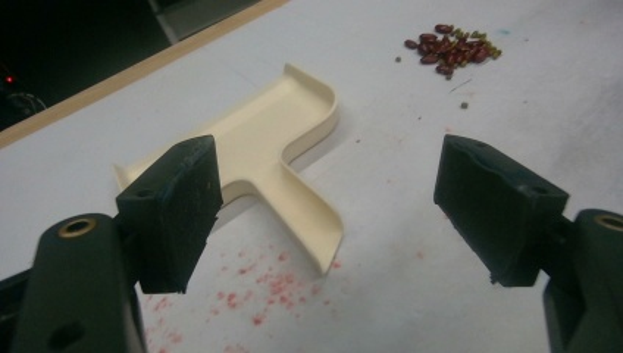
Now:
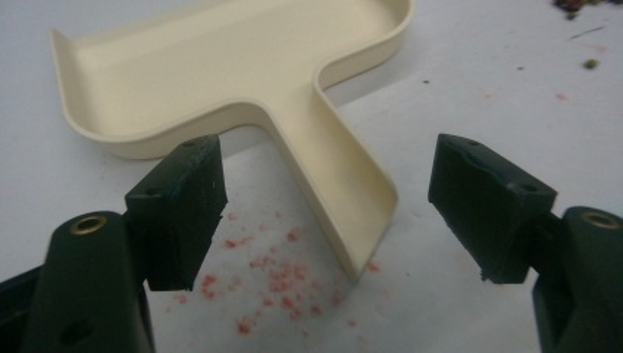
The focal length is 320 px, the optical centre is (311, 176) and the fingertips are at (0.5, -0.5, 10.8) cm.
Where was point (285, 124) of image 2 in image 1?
[266, 189]
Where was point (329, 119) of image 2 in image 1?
[295, 180]
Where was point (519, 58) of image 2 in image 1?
[418, 111]
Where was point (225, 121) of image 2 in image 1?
[229, 195]
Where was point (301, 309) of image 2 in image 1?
[293, 301]
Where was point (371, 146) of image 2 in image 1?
[323, 190]
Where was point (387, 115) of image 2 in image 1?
[334, 168]
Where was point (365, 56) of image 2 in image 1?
[312, 134]
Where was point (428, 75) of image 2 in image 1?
[359, 136]
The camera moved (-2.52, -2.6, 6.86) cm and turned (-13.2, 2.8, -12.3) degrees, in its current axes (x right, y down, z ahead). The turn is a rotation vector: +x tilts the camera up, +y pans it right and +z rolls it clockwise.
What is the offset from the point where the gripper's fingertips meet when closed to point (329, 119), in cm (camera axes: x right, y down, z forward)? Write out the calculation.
In image 1: (295, 180)
Lens distortion: small
Without the rotation = (295, 180) rotated by (13.2, -2.8, 12.3) degrees = (286, 100)
Shift in x = 286 - 329 = -43 px
Pixels from centre = 286 - 311 = -25 px
Depth = (focal length * move right - pixels from centre * move ahead) / shift = (320 * (-2.52) - (-25) * 6.86) / (-43) = (-806.4 - (-171.5)) / (-43) = -634.9 / (-43) = 14.8 cm
Right of the camera = (x - centre x) * depth / focal length = (329 - 311) * 14.8 / 320 = 0.8 cm
Down from the camera = (y - centre y) * depth / focal length = (119 - 176) * 14.8 / 320 = -2.6 cm
From the fingertips = (right, down, depth) - fingertips = (0.8, -2.6, 14.8) - (0.5, -0.5, 10.8) = (0.3, -2.1, 4.0) cm
Is that point where the fingertips would close? no
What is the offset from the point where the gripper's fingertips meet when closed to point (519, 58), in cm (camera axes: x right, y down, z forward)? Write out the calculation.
In image 1: (418, 111)
Lens distortion: small
Without the rotation = (418, 111) rotated by (13.2, -2.8, 12.3) degrees = (428, 56)
Shift in x = 428 - 519 = -91 px
Pixels from centre = 428 - 311 = 117 px
Depth = (focal length * move right - pixels from centre * move ahead) / shift = (320 * (-2.52) - 117 * 6.86) / (-91) = (-806.4 - 802.62) / (-91) = -1609.02 / (-91) = 17.7 cm
Right of the camera = (x - centre x) * depth / focal length = (519 - 311) * 17.7 / 320 = 11.5 cm
Down from the camera = (y - centre y) * depth / focal length = (58 - 176) * 17.7 / 320 = -6.5 cm
From the fingertips = (right, down, depth) - fingertips = (11.5, -6.5, 17.7) - (0.5, -0.5, 10.8) = (11.0, -6.0, 6.9) cm
Is that point where the fingertips would close? no
